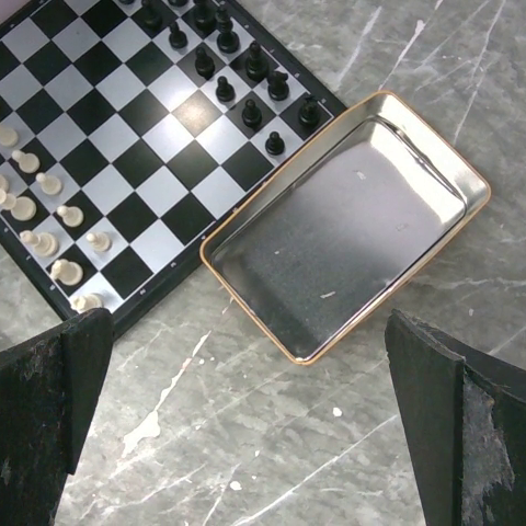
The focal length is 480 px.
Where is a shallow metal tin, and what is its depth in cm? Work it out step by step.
Location: (358, 208)
Endpoints: (248, 313), (437, 134)
Size in pixels = sqrt((437 - 248)^2 + (313 - 134)^2) = 260 px
Actual size ≈ 19.6 cm
Distance = focal length * actual size / size in pixels = 480 * 19.6 / 260 = 36.2 cm
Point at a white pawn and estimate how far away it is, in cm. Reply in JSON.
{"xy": [20, 205], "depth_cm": 37.9}
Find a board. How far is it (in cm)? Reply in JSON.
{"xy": [159, 159], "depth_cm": 38.7}
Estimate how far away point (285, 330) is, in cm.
37.3
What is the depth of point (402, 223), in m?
0.38
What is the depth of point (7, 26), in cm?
41.5
